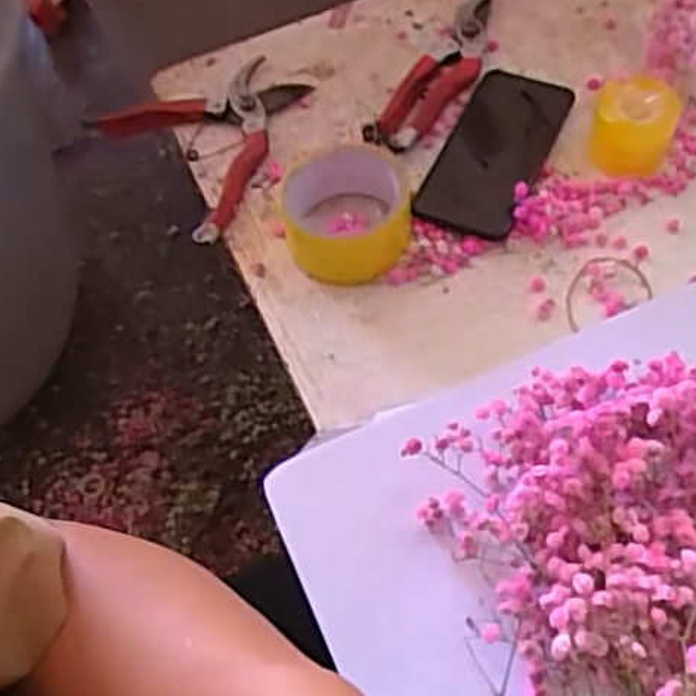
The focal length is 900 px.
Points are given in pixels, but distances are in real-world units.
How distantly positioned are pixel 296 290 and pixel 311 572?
0.208 metres

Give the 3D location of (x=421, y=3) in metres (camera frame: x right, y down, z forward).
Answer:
(0.066, -0.307, 0.812)

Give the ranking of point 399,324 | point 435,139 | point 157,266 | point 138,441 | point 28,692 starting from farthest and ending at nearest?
point 157,266 → point 138,441 → point 435,139 → point 399,324 → point 28,692

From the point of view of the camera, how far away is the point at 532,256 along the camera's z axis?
650 millimetres

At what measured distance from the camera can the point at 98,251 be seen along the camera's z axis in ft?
5.022

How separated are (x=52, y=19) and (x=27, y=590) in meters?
1.813

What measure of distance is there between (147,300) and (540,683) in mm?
1117

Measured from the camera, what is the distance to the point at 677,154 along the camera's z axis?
69.0 centimetres

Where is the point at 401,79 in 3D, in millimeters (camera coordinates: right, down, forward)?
(45, -225, 762)

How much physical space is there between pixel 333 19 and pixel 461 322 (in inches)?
14.28

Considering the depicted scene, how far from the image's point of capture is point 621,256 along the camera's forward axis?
2.112ft

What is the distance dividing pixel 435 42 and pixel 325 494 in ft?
1.388

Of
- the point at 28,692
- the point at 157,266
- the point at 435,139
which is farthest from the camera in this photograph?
the point at 157,266

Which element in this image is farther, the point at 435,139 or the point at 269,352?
the point at 269,352

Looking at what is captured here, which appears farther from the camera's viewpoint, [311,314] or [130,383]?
[130,383]

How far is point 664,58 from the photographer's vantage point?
2.307 ft

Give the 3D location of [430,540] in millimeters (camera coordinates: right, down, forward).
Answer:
(50, 116, 542)

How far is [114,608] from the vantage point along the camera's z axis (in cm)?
35.5

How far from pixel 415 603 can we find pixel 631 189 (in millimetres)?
346

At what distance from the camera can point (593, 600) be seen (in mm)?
446

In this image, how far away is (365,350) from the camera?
615mm

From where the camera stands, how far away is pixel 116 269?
4.978 ft

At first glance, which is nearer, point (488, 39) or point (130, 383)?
point (488, 39)
